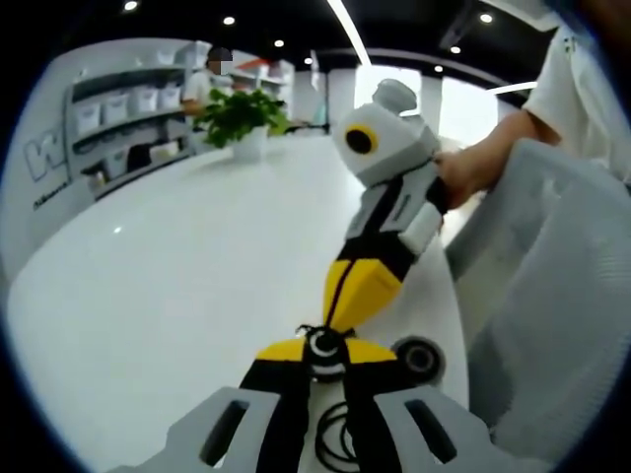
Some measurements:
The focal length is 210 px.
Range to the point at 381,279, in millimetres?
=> about 114 millimetres
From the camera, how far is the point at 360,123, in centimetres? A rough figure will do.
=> about 14 centimetres
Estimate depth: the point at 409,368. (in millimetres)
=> about 102 millimetres
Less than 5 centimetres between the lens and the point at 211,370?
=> no
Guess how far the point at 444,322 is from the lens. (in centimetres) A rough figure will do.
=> about 15 centimetres
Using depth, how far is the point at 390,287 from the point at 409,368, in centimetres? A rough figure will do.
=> about 5 centimetres
